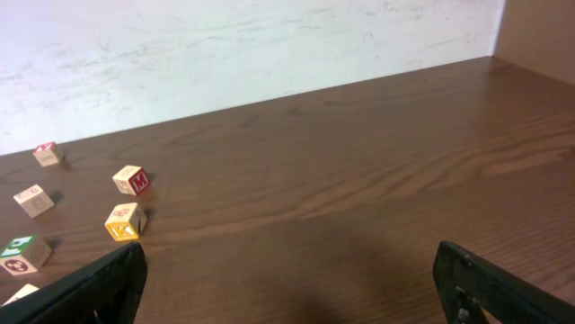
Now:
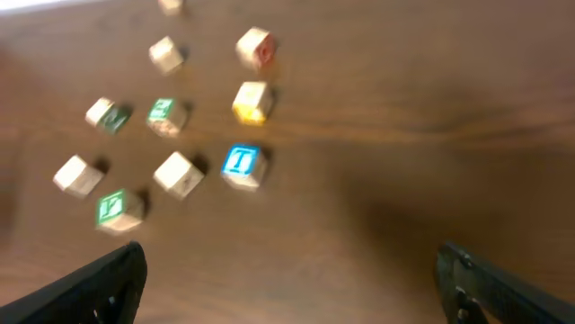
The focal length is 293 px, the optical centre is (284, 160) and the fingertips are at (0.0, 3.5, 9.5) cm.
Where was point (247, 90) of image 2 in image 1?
[118, 210]
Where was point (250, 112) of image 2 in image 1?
[121, 231]
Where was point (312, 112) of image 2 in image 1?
[184, 220]
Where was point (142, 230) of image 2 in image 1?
out of view
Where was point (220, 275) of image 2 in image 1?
out of view
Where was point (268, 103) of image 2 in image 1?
[141, 221]
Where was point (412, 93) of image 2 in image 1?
[266, 189]
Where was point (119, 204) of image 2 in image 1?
out of view
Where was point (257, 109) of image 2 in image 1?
[128, 226]
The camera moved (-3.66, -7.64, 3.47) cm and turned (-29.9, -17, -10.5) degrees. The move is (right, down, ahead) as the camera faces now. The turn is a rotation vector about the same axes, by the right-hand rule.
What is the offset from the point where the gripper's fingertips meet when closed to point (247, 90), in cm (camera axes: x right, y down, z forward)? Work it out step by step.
Match in image 1: (118, 210)
Lens distortion: small
With the camera's turn undone = (118, 210) rotated by (29.9, 17, 10.5) degrees = (221, 32)
Disparity in y = 32 - 90 = -58 px
Pixels from centre = 32 - 160 = -128 px
Depth = (focal length × move down - pixels from centre × move ahead) / disparity = (293 × (-7.64) - (-128) × 3.47) / (-58) = (-2238.52 - (-444.16)) / (-58) = -1794.36 / (-58) = 30.9 cm
Right of the camera = (x - centre x) × depth / focal length = (247 - 284) × 30.9 / 293 = -3.9 cm
Down from the camera = (y - centre y) × depth / focal length = (90 - 160) × 30.9 / 293 = -7.4 cm
Offset = (right, down, depth) - fingertips = (-3.9, -7.4, 30.9) - (0.0, 3.5, 9.5) = (-3.9, -10.9, 21.4) cm
If I closed now, would that point be between the fingertips? no
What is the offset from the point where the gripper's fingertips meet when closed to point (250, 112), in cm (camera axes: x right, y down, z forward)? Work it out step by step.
Match in image 1: (121, 231)
Lens distortion: small
With the camera's turn undone = (121, 231) rotated by (29.9, 17, 10.5) degrees = (223, 53)
Disparity in y = 53 - 112 = -59 px
Pixels from centre = 53 - 160 = -107 px
Depth = (focal length × move down - pixels from centre × move ahead) / disparity = (293 × (-7.64) - (-107) × 3.47) / (-59) = (-2238.52 - (-371.29)) / (-59) = -1867.23 / (-59) = 31.6 cm
Right of the camera = (x - centre x) × depth / focal length = (250 - 284) × 31.6 / 293 = -3.7 cm
Down from the camera = (y - centre y) × depth / focal length = (112 - 160) × 31.6 / 293 = -5.2 cm
Offset = (right, down, depth) - fingertips = (-3.7, -5.2, 31.6) - (0.0, 3.5, 9.5) = (-3.7, -8.7, 22.1) cm
If I closed now, would that point be between the fingertips? no
